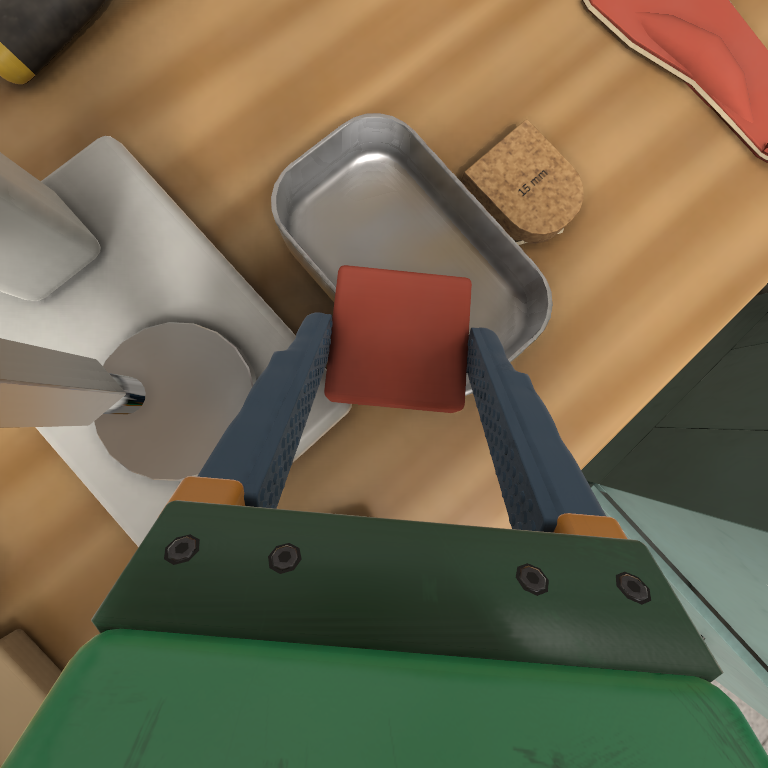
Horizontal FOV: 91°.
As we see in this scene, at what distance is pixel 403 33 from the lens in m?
0.27

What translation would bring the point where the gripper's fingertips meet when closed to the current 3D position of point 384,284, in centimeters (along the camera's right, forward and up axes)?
(-0.7, -0.3, 2.3)

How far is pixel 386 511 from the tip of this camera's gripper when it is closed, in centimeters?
12.2

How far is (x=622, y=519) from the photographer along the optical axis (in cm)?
63.3

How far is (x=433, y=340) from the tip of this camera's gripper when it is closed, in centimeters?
1.6

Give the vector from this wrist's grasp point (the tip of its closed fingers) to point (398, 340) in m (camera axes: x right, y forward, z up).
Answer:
(-0.001, -0.007, -0.002)

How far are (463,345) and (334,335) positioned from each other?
0.06m

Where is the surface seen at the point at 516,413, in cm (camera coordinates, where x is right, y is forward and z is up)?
(3.8, 10.9, -0.9)

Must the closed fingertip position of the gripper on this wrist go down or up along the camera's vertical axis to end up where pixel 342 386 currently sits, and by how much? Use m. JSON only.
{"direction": "down", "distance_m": 0.022}

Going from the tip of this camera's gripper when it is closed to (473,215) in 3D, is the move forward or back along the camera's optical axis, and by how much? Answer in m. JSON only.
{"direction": "forward", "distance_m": 0.062}

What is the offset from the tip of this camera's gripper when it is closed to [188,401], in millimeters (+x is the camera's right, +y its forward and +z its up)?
(-109, 30, -30)

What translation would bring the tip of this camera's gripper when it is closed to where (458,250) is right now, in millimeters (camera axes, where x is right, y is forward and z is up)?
(43, 83, 68)

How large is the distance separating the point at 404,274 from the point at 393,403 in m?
0.06

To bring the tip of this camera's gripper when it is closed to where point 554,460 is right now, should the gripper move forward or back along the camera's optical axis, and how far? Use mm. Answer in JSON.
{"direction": "back", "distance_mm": 74}

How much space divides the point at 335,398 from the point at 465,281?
0.251 ft

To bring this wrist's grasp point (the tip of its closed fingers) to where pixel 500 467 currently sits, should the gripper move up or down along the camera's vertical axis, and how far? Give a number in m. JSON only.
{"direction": "down", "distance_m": 0.045}

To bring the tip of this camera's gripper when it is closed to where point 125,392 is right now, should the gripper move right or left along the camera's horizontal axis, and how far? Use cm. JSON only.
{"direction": "left", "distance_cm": 10.3}

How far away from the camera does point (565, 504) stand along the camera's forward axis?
0.08m

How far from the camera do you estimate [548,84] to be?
267 mm

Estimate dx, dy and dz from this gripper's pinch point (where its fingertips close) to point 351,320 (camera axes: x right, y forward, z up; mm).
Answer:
(-21, -6, 7)
